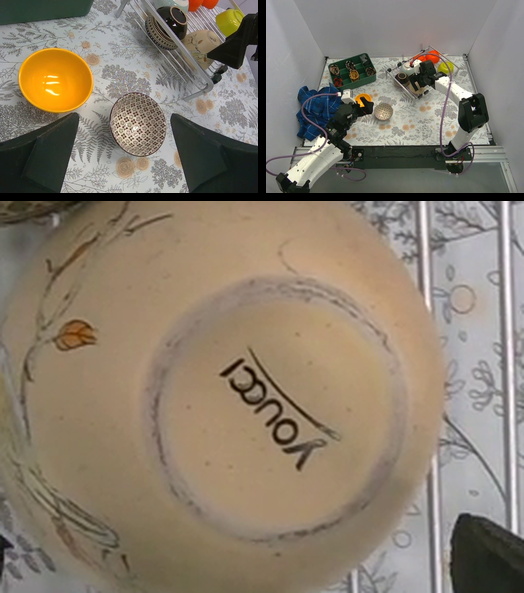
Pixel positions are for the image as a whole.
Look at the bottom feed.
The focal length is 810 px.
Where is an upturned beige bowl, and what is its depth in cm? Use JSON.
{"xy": [221, 413], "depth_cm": 14.4}
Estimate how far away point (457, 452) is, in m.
0.27
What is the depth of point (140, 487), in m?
0.15
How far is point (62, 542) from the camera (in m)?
0.16
